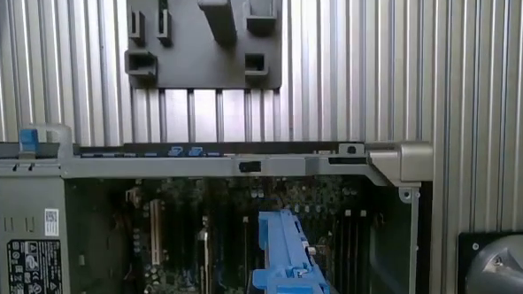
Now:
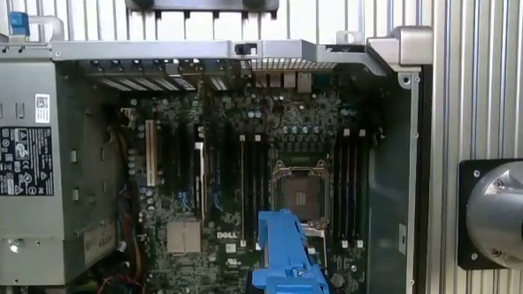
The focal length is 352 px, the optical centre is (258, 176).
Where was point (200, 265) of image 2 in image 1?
out of view
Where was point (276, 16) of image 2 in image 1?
[279, 92]
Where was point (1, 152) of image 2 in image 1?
[11, 264]
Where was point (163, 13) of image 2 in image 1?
[166, 90]
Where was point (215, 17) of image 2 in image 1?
[218, 93]
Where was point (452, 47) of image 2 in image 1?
[452, 124]
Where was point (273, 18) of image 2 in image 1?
[276, 94]
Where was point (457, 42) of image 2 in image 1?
[457, 119]
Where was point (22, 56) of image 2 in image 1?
[32, 174]
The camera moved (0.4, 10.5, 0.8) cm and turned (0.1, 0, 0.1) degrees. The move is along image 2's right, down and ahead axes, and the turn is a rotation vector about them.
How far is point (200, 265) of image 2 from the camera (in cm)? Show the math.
In image 1: out of view, so can't triangulate
Depth ~ 48.3 cm
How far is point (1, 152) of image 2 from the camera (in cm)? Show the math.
In image 1: (11, 264)
Lens distortion: small
With the camera's turn undone = (11, 264) rotated by (-0.1, 0, -0.1) degrees = (11, 265)
Parallax in y = 265 - 152 = 113 px
Pixels from centre = 265 - 176 = 89 px
Depth = (focal length * move down - pixels from centre * move ahead) / parallax = (352 * 10.5 - 89 * 0.8) / 113 = (3696 - 71.2) / 113 = 3624.8 / 113 = 32.1 cm
